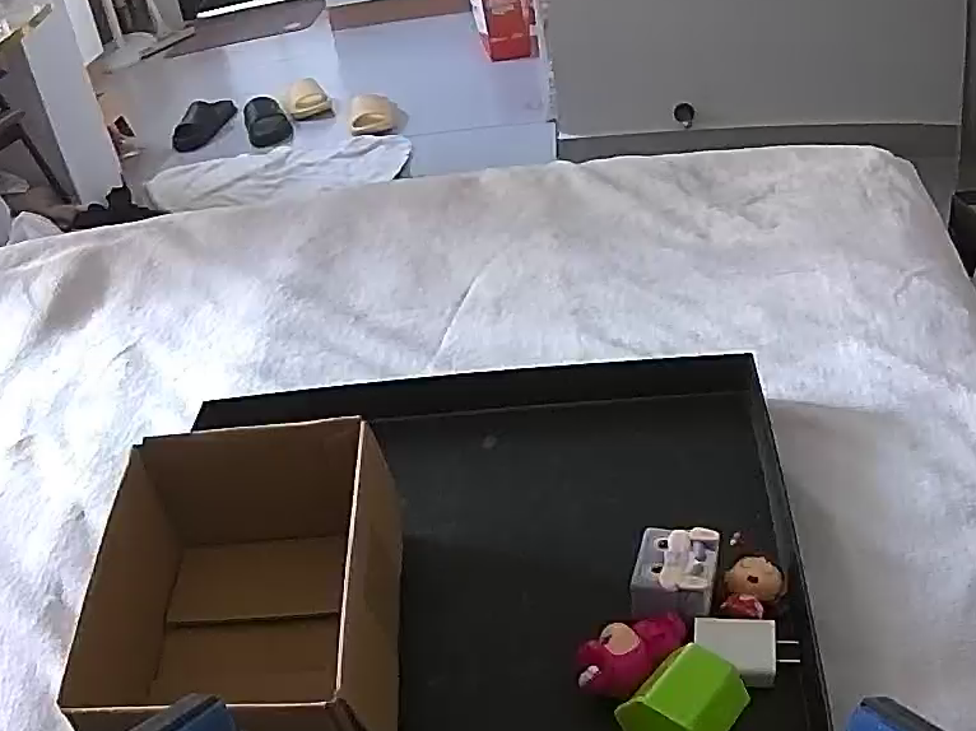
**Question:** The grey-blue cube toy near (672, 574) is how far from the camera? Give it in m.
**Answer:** 0.514

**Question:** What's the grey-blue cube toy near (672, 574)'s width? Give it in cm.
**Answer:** 4.6

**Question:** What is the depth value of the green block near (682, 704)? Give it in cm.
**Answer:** 44.9

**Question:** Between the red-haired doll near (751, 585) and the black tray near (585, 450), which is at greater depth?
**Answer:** black tray

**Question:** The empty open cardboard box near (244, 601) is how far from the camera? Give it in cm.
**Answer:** 56.1

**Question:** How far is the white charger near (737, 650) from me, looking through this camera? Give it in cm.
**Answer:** 49.9

